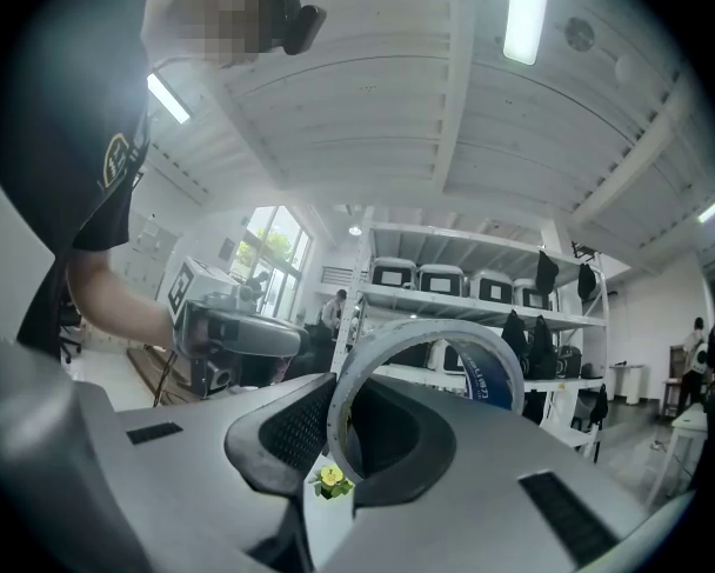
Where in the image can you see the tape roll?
(494, 377)

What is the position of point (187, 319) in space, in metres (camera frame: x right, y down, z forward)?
(-0.165, 0.033, 0.131)

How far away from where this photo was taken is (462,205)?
1.661 meters

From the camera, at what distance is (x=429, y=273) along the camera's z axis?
3.463 feet

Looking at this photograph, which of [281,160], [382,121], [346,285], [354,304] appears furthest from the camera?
[346,285]

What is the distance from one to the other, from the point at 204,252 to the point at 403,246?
3.522 meters

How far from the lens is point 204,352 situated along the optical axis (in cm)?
14.4

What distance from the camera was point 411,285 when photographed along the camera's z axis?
961 mm

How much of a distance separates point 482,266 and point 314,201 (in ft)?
6.514

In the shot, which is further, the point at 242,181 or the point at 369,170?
the point at 242,181

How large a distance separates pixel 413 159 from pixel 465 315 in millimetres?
1545

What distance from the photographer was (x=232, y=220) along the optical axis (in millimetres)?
3171

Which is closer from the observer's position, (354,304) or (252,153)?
(354,304)

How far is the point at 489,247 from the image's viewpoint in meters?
0.997

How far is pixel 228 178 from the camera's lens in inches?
80.82

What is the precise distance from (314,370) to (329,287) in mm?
4955

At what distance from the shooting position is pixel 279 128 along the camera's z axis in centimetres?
134.7

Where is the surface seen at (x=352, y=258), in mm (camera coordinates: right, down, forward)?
(-191, -1031, 6430)
